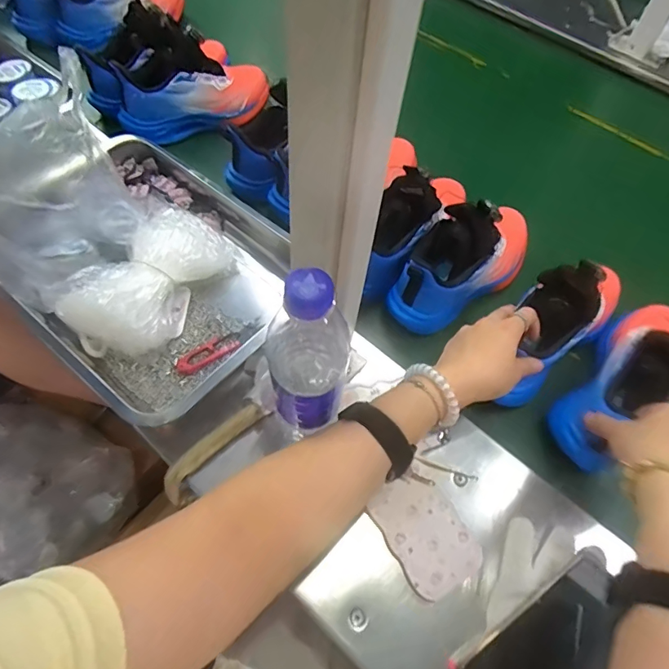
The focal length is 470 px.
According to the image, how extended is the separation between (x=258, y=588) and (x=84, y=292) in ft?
1.06

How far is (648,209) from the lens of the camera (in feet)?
3.35

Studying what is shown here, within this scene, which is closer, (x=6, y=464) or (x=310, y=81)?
(x=310, y=81)

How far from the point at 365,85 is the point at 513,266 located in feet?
1.41

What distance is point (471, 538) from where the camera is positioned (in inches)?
16.63

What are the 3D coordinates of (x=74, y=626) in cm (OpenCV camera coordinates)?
(-10.7, 12.0, 19.2)

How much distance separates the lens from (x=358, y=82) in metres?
0.24

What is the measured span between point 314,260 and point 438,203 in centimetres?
25.9

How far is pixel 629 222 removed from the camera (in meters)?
1.05

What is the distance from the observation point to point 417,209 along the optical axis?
1.784ft

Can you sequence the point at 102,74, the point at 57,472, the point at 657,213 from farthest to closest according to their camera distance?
the point at 657,213, the point at 57,472, the point at 102,74

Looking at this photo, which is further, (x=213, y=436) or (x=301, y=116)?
(x=213, y=436)

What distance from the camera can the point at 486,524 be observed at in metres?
0.44

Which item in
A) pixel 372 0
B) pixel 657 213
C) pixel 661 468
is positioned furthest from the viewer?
pixel 657 213

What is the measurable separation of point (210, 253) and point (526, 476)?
410mm

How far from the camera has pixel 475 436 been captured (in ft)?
1.55

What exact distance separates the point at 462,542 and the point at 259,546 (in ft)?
0.70

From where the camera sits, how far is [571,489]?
47.6 cm

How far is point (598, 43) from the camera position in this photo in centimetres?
93.9

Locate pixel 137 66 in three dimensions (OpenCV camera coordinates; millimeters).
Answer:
(-288, -391, 683)

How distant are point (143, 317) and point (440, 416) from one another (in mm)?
301

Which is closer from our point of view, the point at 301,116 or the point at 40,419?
the point at 301,116

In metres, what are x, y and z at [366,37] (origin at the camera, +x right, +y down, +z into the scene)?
(0.015, -0.143, 0.225)
